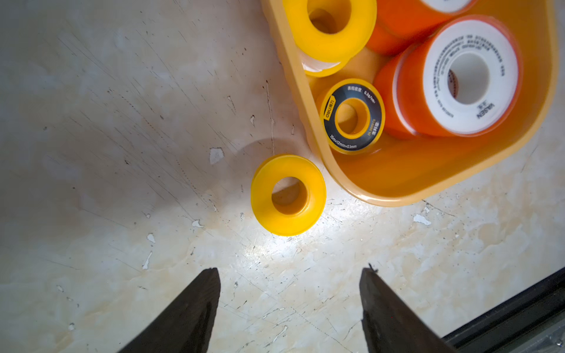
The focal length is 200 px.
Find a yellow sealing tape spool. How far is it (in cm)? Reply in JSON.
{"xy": [287, 219], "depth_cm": 14.6}
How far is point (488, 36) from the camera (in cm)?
12.5
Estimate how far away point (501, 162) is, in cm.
20.2
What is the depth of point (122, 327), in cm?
16.0
